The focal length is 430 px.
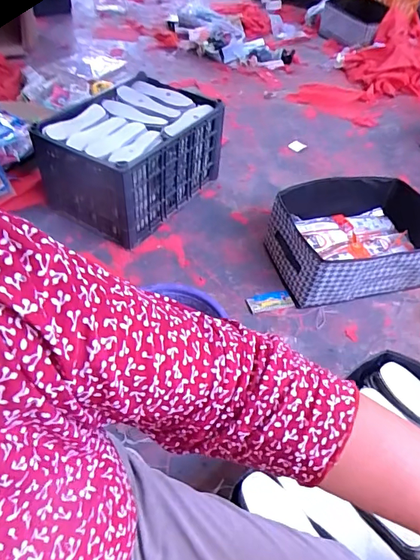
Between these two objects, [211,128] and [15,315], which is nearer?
[15,315]

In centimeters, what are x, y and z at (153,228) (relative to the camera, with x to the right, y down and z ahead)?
(-18.8, -17.0, 143.2)

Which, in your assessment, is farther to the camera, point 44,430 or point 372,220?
point 372,220

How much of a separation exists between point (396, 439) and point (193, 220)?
1190 millimetres

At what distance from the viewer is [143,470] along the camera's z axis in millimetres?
484

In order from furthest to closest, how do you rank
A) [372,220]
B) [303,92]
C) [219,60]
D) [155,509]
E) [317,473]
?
1. [219,60]
2. [303,92]
3. [372,220]
4. [155,509]
5. [317,473]

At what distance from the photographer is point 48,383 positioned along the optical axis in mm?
234

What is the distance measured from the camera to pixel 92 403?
0.274m

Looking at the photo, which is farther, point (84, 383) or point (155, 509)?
point (155, 509)

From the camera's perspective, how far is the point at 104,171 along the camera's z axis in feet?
3.906

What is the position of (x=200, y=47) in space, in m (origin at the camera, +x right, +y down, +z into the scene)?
(-0.057, -1.397, 2.606)

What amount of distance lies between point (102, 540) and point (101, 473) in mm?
39

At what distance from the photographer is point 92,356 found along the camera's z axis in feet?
0.809

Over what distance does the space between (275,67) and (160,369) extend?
2560mm

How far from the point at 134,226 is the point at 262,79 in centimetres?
151.5

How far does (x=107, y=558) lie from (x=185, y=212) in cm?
125.1

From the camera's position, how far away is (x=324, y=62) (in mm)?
2443

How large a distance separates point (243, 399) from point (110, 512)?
0.396 ft

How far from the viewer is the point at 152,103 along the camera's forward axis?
149.8 cm

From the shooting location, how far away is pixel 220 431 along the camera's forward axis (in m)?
0.335

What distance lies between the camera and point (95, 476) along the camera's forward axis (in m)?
0.293

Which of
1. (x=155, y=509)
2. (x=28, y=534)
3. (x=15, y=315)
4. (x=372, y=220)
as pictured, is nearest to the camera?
(x=15, y=315)

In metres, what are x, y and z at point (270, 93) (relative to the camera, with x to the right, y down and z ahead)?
(0.304, -0.935, 2.174)
